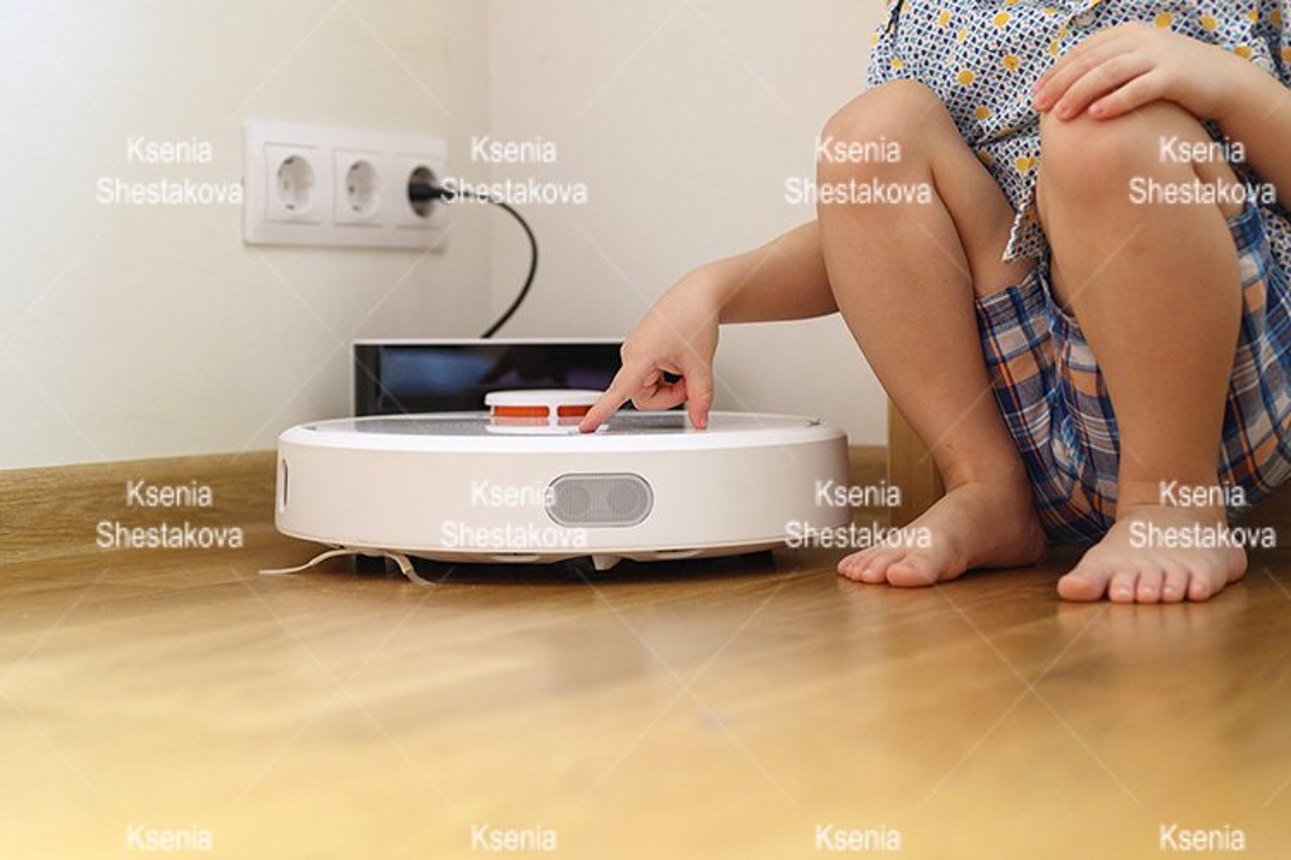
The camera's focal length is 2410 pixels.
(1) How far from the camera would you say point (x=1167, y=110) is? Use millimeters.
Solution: 1391 mm
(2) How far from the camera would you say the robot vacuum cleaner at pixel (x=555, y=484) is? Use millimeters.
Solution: 1478 mm
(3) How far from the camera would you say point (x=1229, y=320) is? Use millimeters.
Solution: 1405 mm
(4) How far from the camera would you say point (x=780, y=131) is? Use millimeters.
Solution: 1878 mm
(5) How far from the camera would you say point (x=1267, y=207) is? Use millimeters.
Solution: 1465 mm
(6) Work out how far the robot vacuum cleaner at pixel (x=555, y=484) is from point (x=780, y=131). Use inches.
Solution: 19.9 in
